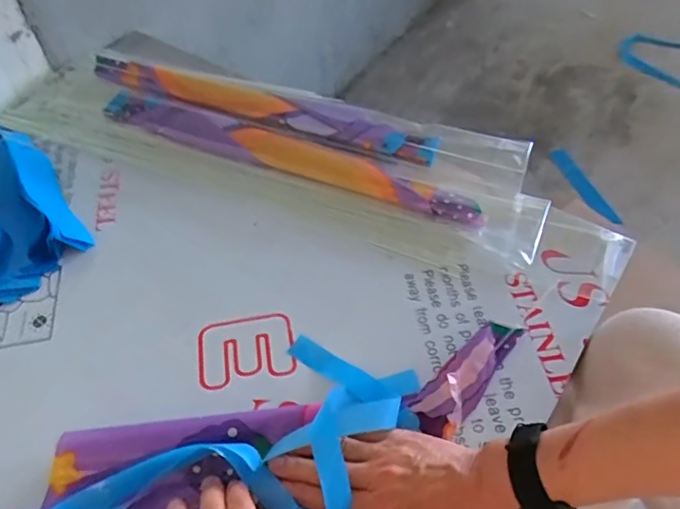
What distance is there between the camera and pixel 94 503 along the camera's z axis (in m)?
0.449

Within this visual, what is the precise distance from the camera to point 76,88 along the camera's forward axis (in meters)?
0.799

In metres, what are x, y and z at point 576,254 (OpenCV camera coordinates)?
(0.246, 0.000, 0.586)

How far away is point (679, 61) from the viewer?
4.620ft

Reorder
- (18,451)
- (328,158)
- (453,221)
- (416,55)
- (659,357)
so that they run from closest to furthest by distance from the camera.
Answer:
1. (659,357)
2. (18,451)
3. (453,221)
4. (328,158)
5. (416,55)

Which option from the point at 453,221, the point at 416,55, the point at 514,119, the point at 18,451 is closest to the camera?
the point at 18,451

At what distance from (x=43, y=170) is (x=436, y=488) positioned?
0.573 metres

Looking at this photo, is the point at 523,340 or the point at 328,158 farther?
the point at 328,158

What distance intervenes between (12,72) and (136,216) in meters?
0.320

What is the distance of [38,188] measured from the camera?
64.6cm

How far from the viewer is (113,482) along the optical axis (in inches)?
18.05

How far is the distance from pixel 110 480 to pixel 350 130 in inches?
17.97

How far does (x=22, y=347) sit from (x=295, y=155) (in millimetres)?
362

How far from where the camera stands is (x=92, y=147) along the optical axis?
726 millimetres

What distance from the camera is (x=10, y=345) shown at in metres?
0.563

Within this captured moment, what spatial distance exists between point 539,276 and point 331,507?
0.996 ft

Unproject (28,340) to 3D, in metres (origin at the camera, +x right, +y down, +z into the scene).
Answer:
(-0.313, 0.087, 0.566)

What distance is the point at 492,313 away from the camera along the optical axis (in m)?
0.547

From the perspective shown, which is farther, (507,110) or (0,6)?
(507,110)

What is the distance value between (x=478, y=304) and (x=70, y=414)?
0.406m

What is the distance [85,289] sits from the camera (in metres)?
0.602

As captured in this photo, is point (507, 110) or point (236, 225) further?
point (507, 110)

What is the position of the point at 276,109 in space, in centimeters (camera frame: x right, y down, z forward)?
(-8.2, -18.8, 72.9)
